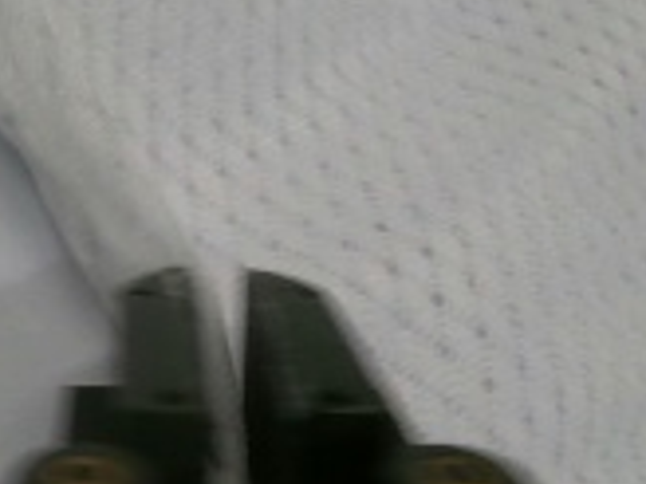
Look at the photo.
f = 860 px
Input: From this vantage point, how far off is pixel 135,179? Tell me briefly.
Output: Pixel 135,179 sits 106 mm from the camera.
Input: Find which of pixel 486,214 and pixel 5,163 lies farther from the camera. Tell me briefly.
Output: Comparing pixel 5,163 and pixel 486,214, the more distant object is pixel 486,214.
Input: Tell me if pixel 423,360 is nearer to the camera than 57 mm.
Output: No.
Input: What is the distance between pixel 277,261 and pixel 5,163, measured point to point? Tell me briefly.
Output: The real-world distance between pixel 277,261 and pixel 5,163 is approximately 37 mm.
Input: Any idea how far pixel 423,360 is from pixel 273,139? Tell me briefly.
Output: Between pixel 423,360 and pixel 273,139, the distance is 36 mm.
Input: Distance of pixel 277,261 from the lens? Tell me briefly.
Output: The camera is separated from pixel 277,261 by 113 mm.
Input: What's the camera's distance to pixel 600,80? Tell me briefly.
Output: The depth of pixel 600,80 is 173 mm.
